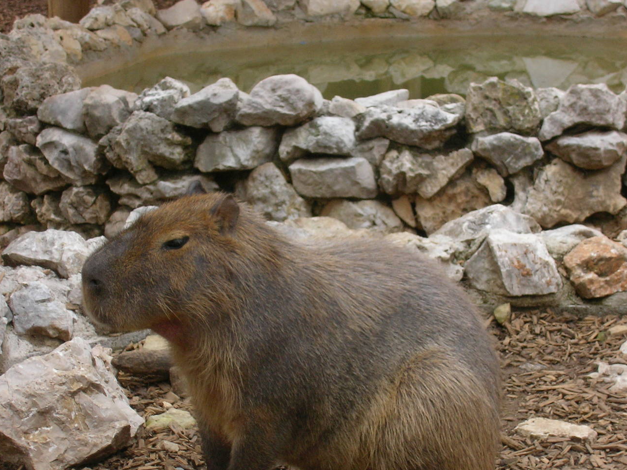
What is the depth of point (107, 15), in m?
9.430
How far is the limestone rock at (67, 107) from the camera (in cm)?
672.8
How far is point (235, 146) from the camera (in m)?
6.558
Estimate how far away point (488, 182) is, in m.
6.735
